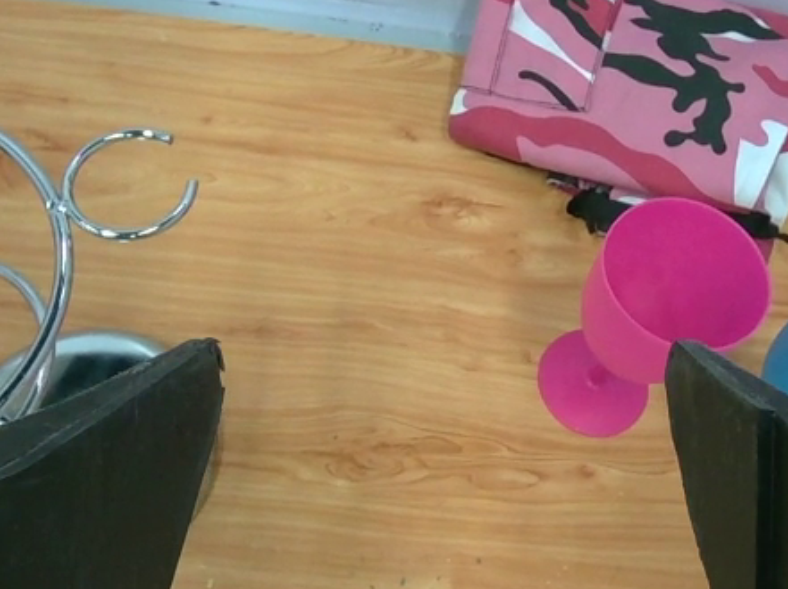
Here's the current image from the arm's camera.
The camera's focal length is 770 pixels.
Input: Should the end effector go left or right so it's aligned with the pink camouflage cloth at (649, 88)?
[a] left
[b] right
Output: [b]
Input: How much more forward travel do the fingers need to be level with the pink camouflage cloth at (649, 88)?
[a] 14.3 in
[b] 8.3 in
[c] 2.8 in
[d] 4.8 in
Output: [a]
